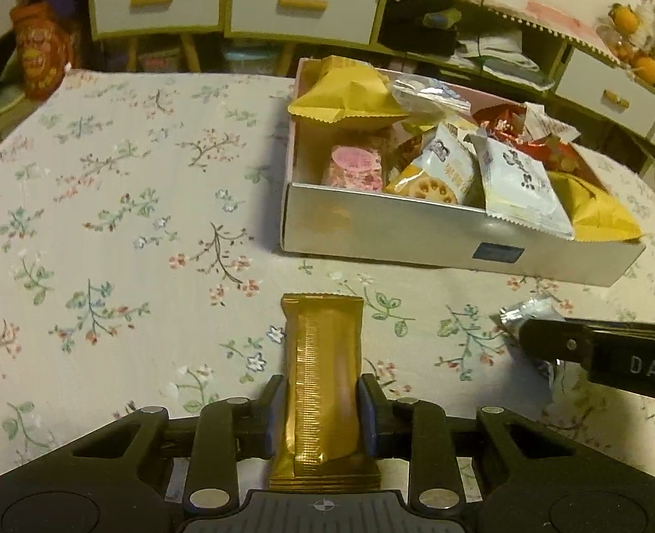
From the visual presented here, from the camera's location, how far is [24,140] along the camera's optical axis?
271 millimetres

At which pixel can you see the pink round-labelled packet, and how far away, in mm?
(354,167), 232 mm

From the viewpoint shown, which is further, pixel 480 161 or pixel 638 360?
pixel 480 161

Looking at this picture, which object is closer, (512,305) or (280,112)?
(512,305)

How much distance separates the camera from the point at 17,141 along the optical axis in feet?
0.88

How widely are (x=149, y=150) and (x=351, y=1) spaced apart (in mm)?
809

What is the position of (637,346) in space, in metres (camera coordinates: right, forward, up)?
(0.097, 0.092, -0.023)

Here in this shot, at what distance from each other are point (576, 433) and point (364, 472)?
128mm

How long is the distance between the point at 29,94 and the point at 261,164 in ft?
4.17

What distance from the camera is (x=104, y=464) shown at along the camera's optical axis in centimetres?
6.1

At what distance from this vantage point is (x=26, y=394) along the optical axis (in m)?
0.14

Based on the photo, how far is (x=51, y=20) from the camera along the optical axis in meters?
0.77

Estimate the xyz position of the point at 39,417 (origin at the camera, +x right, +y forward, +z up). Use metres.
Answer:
(-0.134, 0.135, -0.067)

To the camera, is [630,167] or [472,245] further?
[630,167]

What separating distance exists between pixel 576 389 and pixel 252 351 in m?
0.18

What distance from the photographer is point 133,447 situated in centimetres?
7.0

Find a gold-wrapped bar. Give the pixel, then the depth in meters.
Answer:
[323, 374], 0.147 meters

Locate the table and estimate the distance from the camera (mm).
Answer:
(89,243), 206 mm

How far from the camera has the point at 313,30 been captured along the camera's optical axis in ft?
2.88

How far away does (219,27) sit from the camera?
33.63 inches
